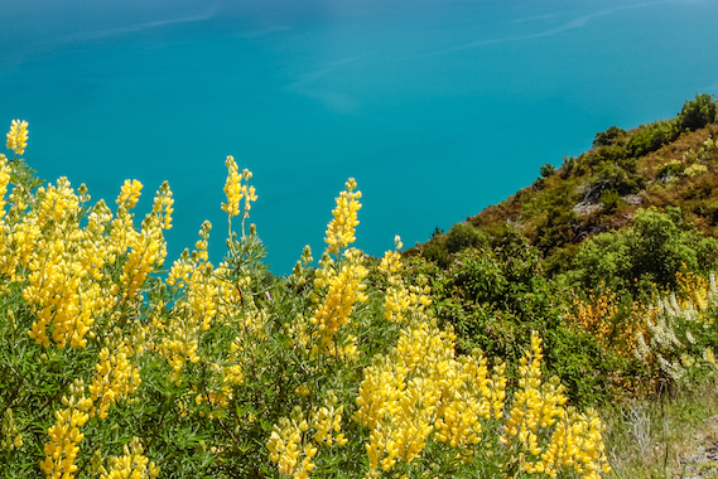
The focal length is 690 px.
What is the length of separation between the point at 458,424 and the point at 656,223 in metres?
17.2

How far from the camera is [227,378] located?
397 cm

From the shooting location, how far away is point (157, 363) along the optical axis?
4113mm

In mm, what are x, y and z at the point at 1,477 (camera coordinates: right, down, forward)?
(-1837, 1217, 3490)

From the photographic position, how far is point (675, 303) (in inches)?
535

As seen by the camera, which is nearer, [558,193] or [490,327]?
[490,327]

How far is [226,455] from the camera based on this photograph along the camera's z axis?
4.20 m

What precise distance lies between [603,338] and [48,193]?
1233 cm

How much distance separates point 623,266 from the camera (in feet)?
65.9

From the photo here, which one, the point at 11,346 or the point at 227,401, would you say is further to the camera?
the point at 227,401

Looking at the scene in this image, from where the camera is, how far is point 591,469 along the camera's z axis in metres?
4.77

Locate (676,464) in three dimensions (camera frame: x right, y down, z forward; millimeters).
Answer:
(2526, 1789, 6541)

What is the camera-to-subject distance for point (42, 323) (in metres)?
3.46

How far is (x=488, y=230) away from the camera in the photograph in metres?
26.7

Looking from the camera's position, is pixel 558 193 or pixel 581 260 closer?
pixel 581 260

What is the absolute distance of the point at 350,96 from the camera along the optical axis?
4704 centimetres

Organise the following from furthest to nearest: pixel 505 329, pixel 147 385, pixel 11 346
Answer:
1. pixel 505 329
2. pixel 147 385
3. pixel 11 346

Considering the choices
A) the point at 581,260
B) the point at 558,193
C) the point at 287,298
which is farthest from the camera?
the point at 558,193

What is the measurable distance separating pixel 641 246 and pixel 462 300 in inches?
279

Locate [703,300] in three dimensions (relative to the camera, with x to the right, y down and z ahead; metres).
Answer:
(5.65, 0.92, 13.11)

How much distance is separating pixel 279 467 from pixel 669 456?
4.57 metres

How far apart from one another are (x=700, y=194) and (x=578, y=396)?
1924cm

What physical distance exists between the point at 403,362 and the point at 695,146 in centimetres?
3114
